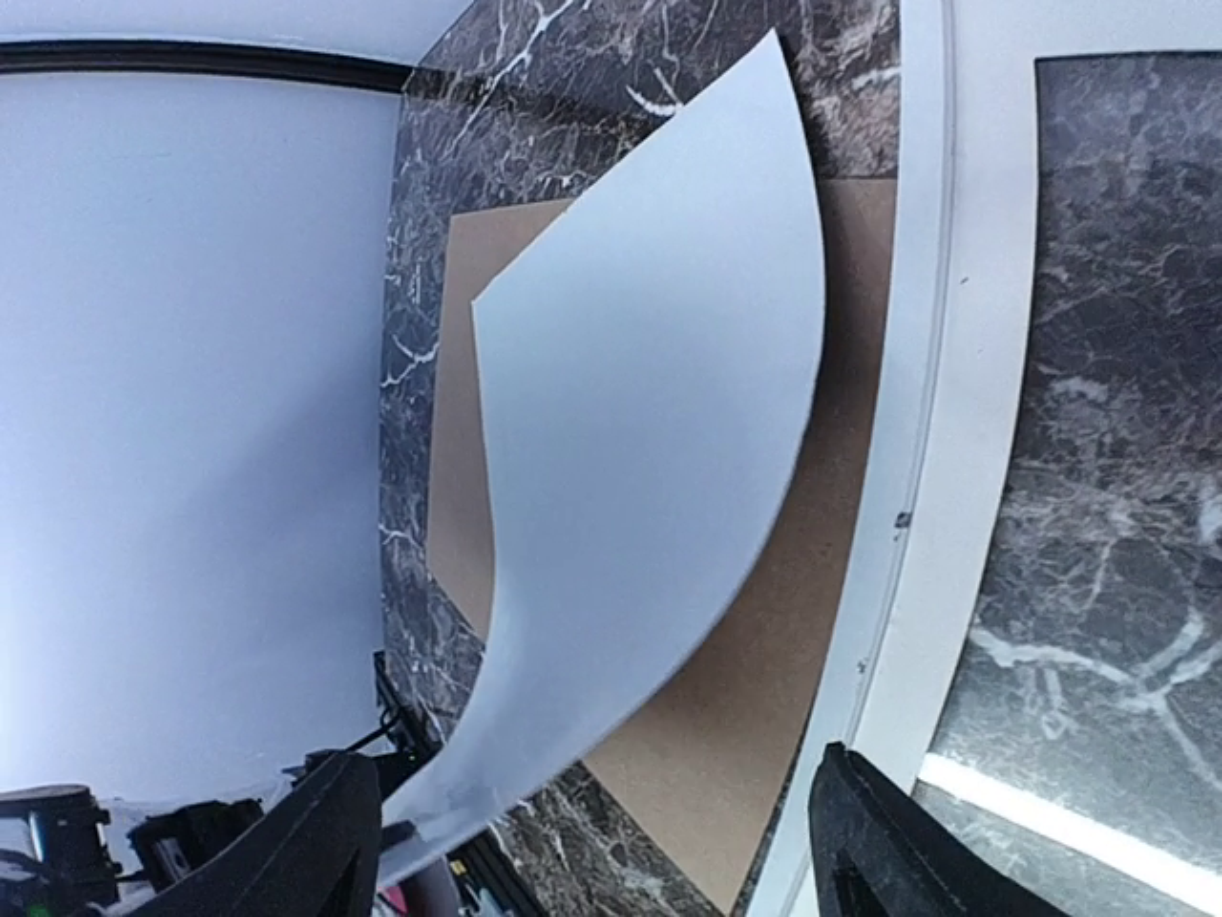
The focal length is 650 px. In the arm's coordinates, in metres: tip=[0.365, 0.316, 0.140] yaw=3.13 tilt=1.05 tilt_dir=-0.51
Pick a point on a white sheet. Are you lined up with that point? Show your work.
White sheet: pixel (652, 335)
Going straight down, the gripper lands at: (961, 639)
Offset right in the image: about -0.142 m
Offset up in the image: about 0.102 m
Image right, in the arm's axes = (cos(yaw), sin(yaw)) = (cos(3.13), sin(3.13)) = (-1.000, 0.012)
Image up, in the arm's axes = (-sin(yaw), cos(yaw)) = (-0.012, -1.000)
Move = offset right * image right + offset up * image up = -0.142 * (-1.000, 0.012) + 0.102 * (-0.012, -1.000) = (0.141, -0.104) m
Target = tip + move = (0.365, 0.316) + (0.141, -0.104) = (0.506, 0.212) m
Length of the move = sqrt(0.141^2 + (-0.104)^2) = 0.175 m
Lined up (within 0.02 m)? 0.175 >= 0.02, so no
